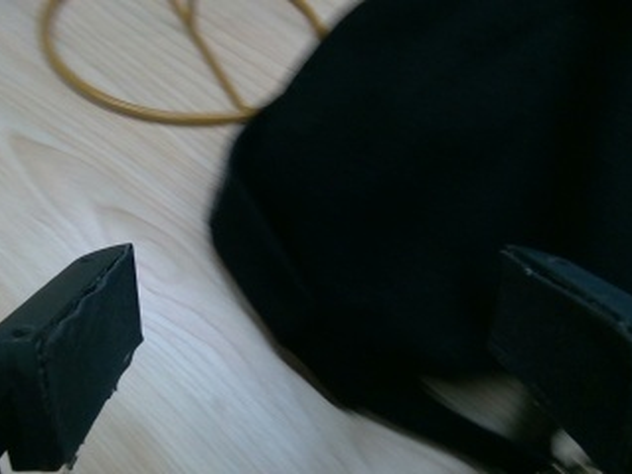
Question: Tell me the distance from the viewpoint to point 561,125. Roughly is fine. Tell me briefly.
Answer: 12 cm or so.

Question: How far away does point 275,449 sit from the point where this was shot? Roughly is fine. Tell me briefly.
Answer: 13 cm from the camera.

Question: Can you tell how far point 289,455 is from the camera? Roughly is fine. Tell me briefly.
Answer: About 13 cm.

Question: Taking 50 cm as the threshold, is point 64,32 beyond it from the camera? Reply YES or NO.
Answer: NO.

